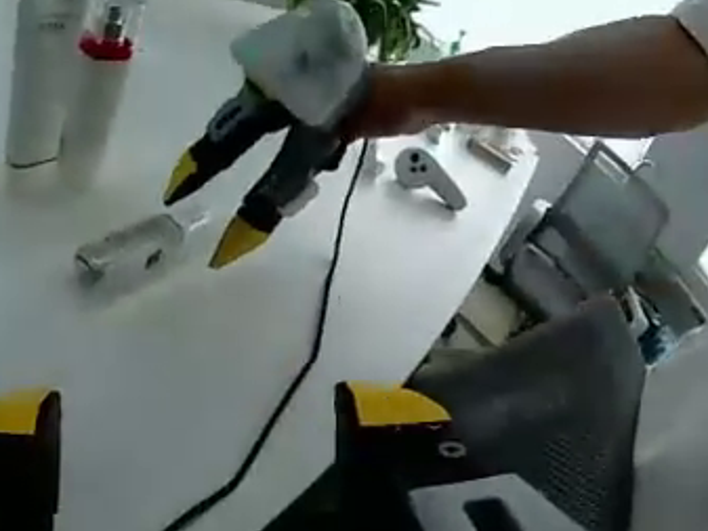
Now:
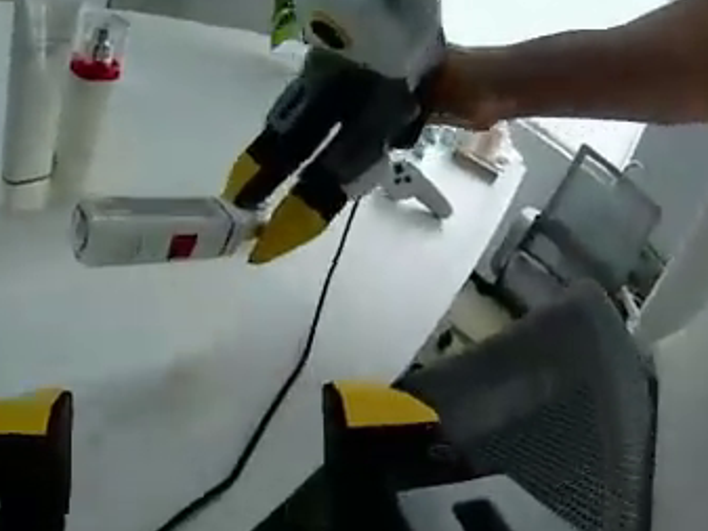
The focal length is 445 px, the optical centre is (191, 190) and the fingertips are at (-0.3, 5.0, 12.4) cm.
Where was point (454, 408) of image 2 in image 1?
[466, 408]
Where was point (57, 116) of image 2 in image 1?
[65, 97]
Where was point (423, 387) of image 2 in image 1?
[435, 387]
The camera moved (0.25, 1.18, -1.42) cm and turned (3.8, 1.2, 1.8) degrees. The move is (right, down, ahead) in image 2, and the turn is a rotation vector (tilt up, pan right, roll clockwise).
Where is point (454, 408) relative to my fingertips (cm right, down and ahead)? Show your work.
Same point in image 1: (466, 408)
Lens distortion: too large to triangulate
Depth ~ 23.1 cm
Right of the camera ~ 17.5 cm
Down from the camera ~ 14.5 cm
Offset = (right, down, depth) - fingertips = (17.5, 14.5, 23.1) - (-0.3, 5.0, 12.4) = (17.8, 9.5, 10.7) cm
Between the fingers? no
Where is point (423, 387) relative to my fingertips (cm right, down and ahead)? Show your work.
Same point in image 1: (435, 387)
Lens distortion: too large to triangulate
Depth ~ 27.8 cm
Right of the camera ~ 17.4 cm
Down from the camera ~ 14.8 cm
Offset = (right, down, depth) - fingertips = (17.4, 14.8, 27.8) - (-0.3, 5.0, 12.4) = (17.7, 9.8, 15.4) cm
Between the fingers? no
